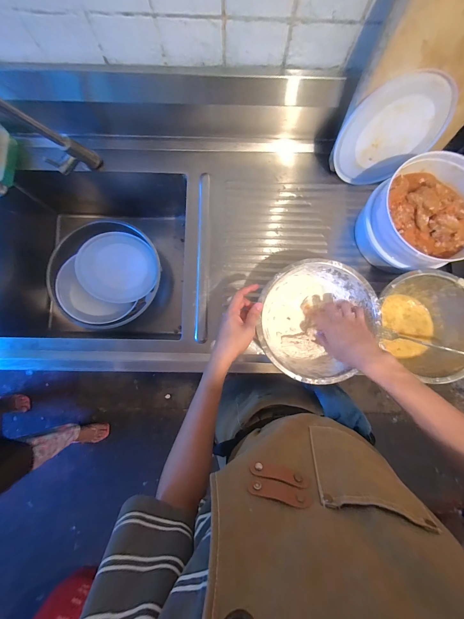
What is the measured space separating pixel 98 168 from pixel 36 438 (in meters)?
1.168

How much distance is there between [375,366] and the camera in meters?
0.396

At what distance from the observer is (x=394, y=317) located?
0.565 m

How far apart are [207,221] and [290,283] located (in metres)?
0.247

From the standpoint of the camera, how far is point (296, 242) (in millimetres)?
613

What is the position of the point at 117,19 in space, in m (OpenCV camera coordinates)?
(-0.187, -0.474, 0.405)

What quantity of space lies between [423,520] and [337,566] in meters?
0.104

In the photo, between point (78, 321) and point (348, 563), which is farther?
point (78, 321)

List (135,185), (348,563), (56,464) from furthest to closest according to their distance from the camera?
(56,464) → (135,185) → (348,563)

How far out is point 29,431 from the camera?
1356 millimetres

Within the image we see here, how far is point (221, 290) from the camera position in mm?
576

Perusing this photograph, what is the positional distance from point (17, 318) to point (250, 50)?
2.673 feet

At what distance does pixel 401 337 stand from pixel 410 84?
0.465m

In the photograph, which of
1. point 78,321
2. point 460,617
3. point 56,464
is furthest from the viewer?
point 56,464

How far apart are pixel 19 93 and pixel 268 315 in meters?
0.689

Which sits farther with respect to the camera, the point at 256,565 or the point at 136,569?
the point at 136,569

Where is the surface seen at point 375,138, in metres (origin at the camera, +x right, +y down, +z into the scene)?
(0.290, -0.346, 0.502)

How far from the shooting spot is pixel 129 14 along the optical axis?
39.8 centimetres

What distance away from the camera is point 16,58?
0.472 meters

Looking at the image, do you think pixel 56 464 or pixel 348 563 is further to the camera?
pixel 56 464

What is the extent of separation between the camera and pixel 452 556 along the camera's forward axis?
205 millimetres

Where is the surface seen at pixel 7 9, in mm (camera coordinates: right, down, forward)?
(-363, -484, 401)

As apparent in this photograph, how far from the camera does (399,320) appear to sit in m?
0.563
